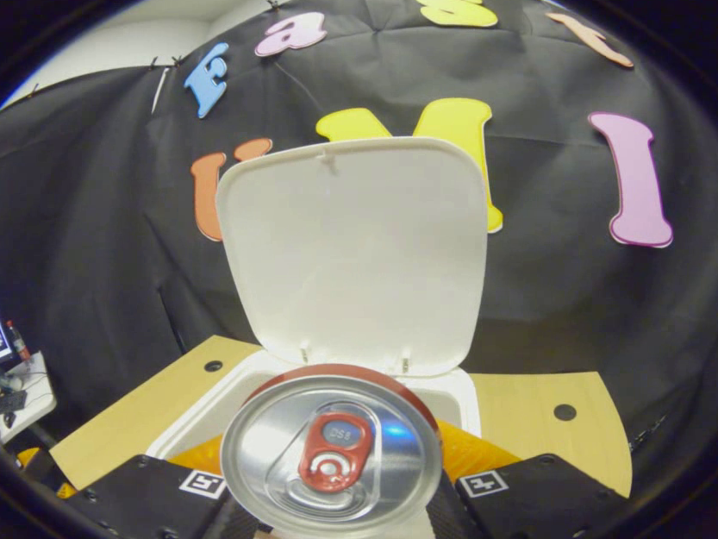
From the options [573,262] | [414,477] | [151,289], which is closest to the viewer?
[414,477]

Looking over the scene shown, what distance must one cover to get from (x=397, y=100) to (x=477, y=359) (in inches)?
25.38

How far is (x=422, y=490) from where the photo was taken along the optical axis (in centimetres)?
5.6

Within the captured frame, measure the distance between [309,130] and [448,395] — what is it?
2.040 feet

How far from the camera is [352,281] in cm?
18.8

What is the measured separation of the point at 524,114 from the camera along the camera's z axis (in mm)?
366

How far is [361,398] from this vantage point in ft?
0.264

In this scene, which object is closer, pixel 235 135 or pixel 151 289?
pixel 235 135

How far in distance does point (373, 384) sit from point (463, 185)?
0.441 feet

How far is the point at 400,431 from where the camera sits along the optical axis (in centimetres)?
7.2

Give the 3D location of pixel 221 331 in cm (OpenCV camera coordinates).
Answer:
(-47.2, 23.3, 83.0)

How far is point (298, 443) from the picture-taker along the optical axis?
0.069 m

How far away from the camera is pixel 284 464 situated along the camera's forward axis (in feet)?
0.208

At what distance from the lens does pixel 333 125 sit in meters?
0.523

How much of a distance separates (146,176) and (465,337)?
1176 mm

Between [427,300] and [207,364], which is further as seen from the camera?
[207,364]

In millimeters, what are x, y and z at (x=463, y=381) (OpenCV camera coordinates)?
(81, 95, 182)

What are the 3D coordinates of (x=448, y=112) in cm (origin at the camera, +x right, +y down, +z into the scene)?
(17.3, -34.6, 42.8)

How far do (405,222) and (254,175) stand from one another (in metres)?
0.113

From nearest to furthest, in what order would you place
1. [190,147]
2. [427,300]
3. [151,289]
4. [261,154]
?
[427,300]
[261,154]
[190,147]
[151,289]

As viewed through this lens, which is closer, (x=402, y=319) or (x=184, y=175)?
(x=402, y=319)

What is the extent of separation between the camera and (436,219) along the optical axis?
162 mm

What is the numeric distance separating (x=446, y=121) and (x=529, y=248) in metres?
0.310
